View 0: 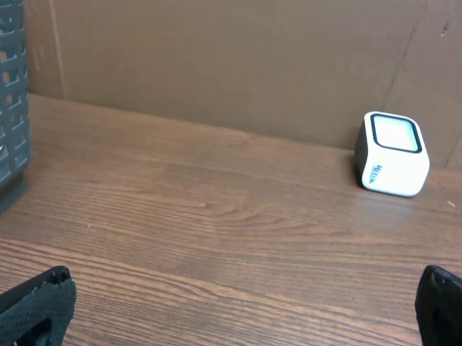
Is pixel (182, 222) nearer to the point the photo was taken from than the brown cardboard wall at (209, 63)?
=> Yes.
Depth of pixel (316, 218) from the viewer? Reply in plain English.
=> Looking through the camera, pixel (316, 218) is about 40.8 centimeters away.
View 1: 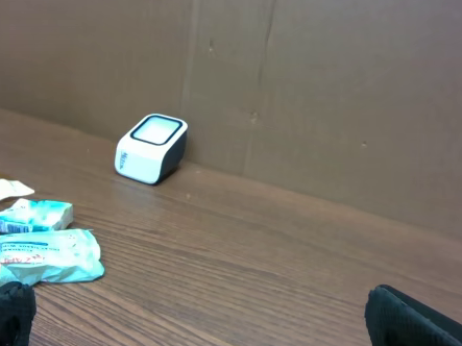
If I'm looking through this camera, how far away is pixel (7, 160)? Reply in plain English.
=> Looking through the camera, pixel (7, 160) is about 55.8 centimeters away.
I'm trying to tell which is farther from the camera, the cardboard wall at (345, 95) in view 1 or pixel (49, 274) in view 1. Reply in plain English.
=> Out of the cardboard wall at (345, 95) in view 1 and pixel (49, 274) in view 1, the one further from the camera is the cardboard wall at (345, 95) in view 1.
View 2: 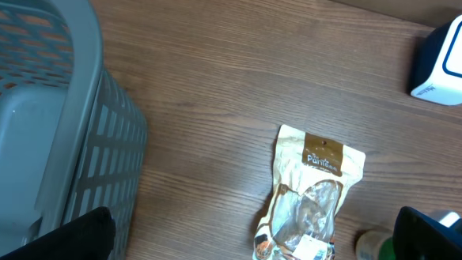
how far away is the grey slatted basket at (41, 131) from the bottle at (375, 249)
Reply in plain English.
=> A straight line from the bottle at (375, 249) to the grey slatted basket at (41, 131) would be 53.8 centimeters long.
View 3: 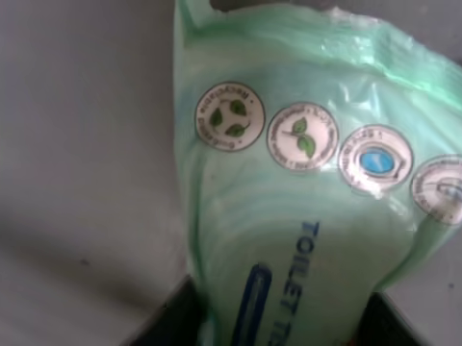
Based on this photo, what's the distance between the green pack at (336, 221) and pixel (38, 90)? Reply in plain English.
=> A string stretched from the green pack at (336, 221) to pixel (38, 90) would measure 9.5 centimeters.
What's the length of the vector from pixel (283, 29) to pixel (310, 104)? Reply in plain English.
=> Pixel (310, 104) lies at a distance from pixel (283, 29) of about 1.9 centimeters.
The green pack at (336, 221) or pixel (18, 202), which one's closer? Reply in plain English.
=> Weighing pixel (18, 202) against the green pack at (336, 221) for camera distance, the nearer is the green pack at (336, 221).
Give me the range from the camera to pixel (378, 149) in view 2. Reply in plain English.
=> The depth of pixel (378, 149) in view 2 is 43.5 centimeters.
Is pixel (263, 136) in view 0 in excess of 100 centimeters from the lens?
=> No.
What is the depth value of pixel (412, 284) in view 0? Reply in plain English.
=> Pixel (412, 284) in view 0 lies at roughly 32.9 centimeters from the camera.
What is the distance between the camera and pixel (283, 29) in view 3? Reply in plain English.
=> In camera coordinates, pixel (283, 29) in view 3 has a depth of 7.2 centimeters.
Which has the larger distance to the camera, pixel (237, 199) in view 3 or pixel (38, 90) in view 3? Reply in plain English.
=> In terms of distance to the camera, between pixel (237, 199) in view 3 and pixel (38, 90) in view 3 the larger belongs to pixel (38, 90) in view 3.
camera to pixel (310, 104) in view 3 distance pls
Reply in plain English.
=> The distance from the camera to pixel (310, 104) in view 3 is 6.9 centimeters.
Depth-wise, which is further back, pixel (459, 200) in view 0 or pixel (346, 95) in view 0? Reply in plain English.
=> Comparing pixel (346, 95) in view 0 and pixel (459, 200) in view 0, the more distant object is pixel (346, 95) in view 0.
